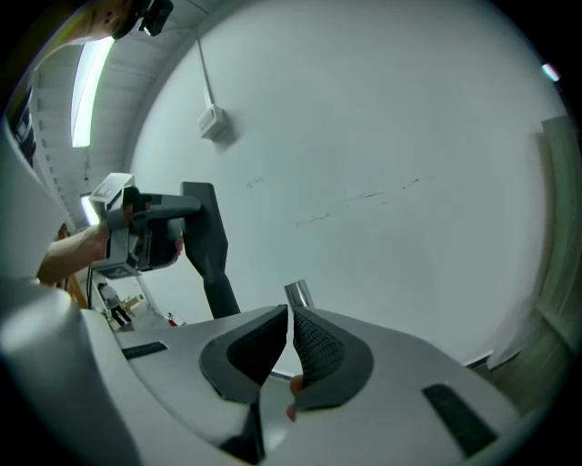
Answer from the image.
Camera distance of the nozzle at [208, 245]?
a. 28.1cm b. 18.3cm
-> b. 18.3cm
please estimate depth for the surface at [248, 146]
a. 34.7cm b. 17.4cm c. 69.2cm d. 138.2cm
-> a. 34.7cm
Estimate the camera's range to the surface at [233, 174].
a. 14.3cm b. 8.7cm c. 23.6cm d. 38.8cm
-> d. 38.8cm
